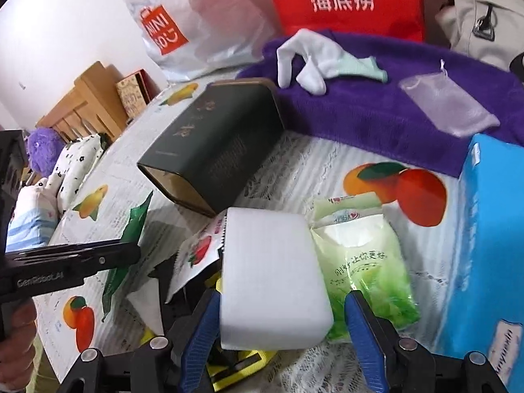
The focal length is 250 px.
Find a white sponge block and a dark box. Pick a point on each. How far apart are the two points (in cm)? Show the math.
White sponge block: pixel (274, 305), depth ≈ 11.3 cm
Dark box: pixel (202, 162), depth ≈ 16.4 cm
Gap in the image plane ≈ 9.8 cm
Depth gap = 16.4 - 11.3 = 5.1 cm
Straight-line distance = √(gap in the image plane² + depth gap²) = √(9.8² + 5.1²) = 11.0 cm
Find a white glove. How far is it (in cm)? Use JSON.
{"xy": [326, 61], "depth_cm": 25.0}
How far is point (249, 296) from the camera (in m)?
0.114
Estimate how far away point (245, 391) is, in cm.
13.4
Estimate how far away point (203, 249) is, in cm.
15.0
